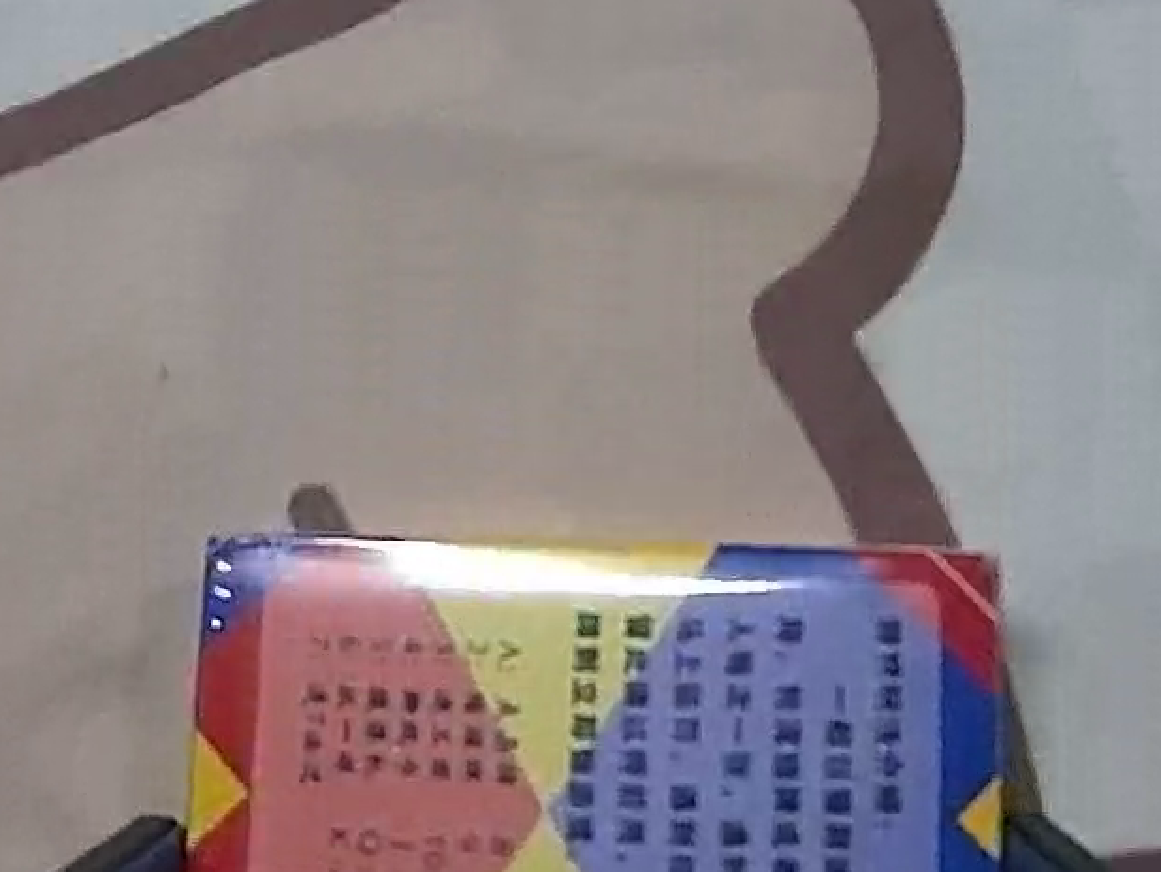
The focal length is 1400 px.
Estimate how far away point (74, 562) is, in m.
0.172
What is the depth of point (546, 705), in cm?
13.4
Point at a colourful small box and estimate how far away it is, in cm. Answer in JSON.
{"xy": [524, 814], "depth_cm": 13.1}
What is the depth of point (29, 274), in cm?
18.2
